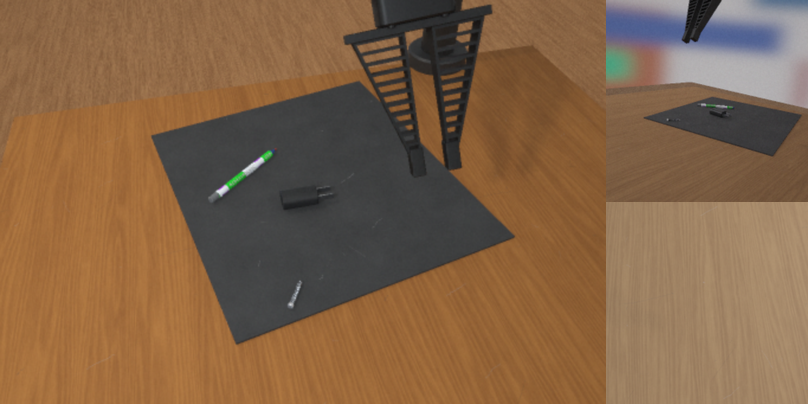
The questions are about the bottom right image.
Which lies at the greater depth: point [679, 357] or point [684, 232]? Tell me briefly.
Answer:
Point [684, 232], by depth.
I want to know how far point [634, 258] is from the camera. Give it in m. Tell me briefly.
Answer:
Close to 0.448 meters.
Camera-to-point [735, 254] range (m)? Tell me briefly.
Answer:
It's 0.404 meters away.
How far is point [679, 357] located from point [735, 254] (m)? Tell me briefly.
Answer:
About 0.148 meters apart.
